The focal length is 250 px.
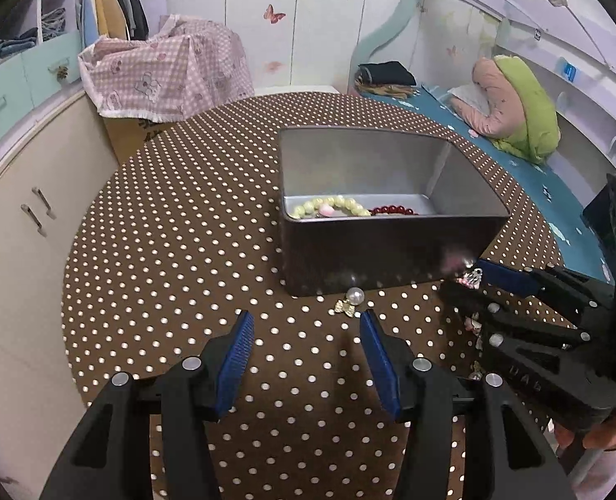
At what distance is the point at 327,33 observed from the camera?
113.5cm

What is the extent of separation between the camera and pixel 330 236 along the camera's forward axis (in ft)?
0.390

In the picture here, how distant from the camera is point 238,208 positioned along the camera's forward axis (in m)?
0.211

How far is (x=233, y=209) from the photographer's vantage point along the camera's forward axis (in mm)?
210

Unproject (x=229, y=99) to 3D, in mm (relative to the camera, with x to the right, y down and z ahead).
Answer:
(-376, -721, 1021)

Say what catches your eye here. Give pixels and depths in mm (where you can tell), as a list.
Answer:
- pale yellow-green bead bracelet (332, 205)
- dark red bead bracelet (392, 211)
- gold bow (351, 301): 156 mm
- polka-dot desk (176, 239): 188 mm

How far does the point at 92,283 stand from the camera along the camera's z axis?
155 mm

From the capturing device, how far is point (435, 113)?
1.176 meters

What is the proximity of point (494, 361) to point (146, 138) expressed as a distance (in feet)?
3.760

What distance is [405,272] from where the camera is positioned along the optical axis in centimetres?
15.5

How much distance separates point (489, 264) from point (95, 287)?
1.028 feet

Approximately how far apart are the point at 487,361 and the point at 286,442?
0.365ft

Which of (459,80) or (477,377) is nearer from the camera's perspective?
(477,377)

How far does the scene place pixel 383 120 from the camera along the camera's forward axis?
34.5 centimetres

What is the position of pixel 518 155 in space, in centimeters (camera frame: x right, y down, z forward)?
(119.3, -54.1, 100.6)

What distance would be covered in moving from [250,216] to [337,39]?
63.75 inches

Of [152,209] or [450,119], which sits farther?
[450,119]

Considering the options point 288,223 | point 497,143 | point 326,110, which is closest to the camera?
point 288,223
